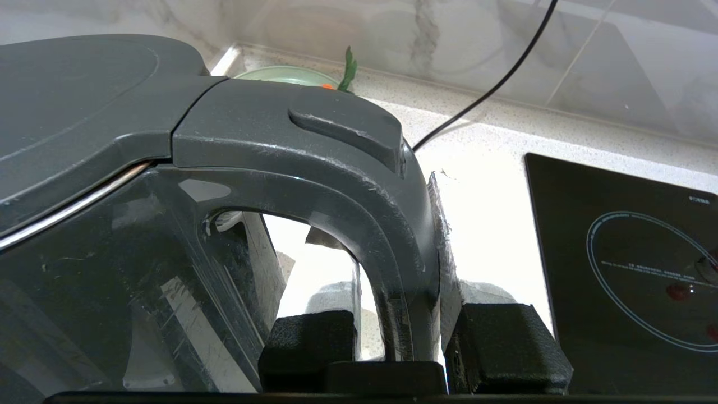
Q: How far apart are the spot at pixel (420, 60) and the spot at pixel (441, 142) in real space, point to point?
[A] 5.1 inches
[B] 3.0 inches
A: A
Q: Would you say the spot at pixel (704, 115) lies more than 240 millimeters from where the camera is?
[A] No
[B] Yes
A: B
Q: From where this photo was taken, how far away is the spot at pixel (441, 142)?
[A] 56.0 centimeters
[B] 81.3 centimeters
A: A
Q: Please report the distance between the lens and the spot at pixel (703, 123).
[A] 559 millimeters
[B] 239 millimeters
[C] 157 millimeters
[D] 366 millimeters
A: A
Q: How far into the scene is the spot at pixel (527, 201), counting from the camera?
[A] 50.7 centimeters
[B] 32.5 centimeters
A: A
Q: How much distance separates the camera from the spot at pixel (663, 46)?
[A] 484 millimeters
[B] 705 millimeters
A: A
